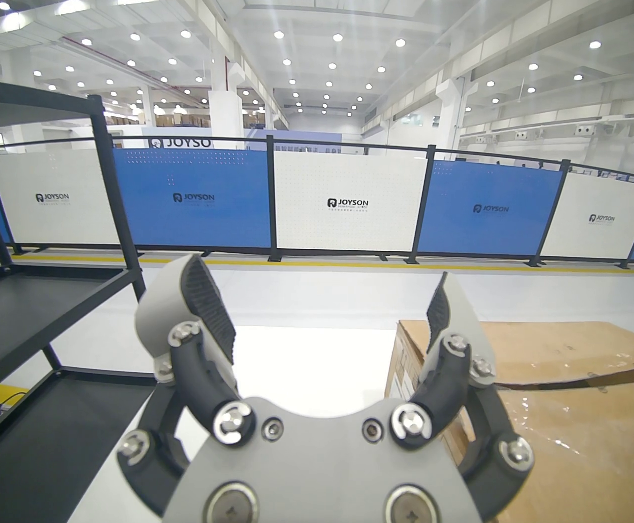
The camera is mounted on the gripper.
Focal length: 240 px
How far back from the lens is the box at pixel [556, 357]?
224 millimetres
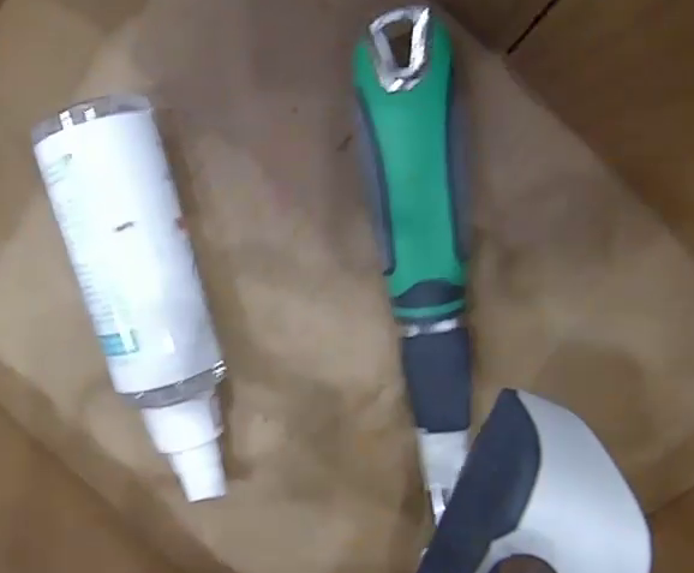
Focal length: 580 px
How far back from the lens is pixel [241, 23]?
197 millimetres
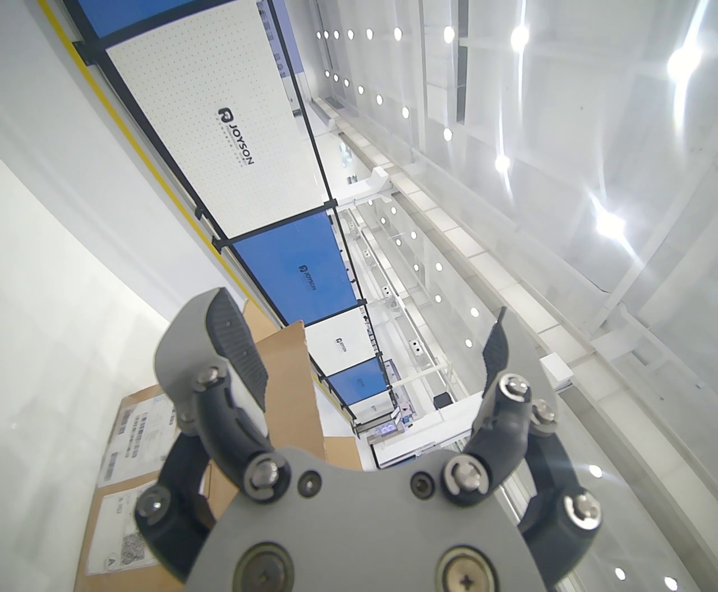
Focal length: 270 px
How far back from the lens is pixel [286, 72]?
1753 millimetres
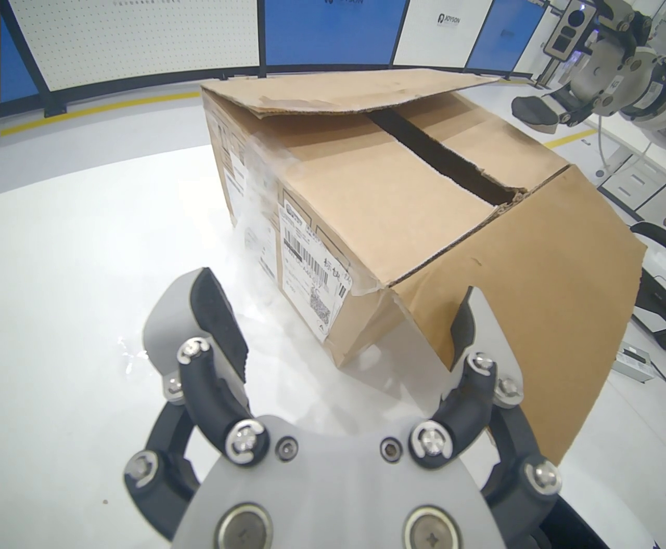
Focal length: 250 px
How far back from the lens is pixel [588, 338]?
138 millimetres
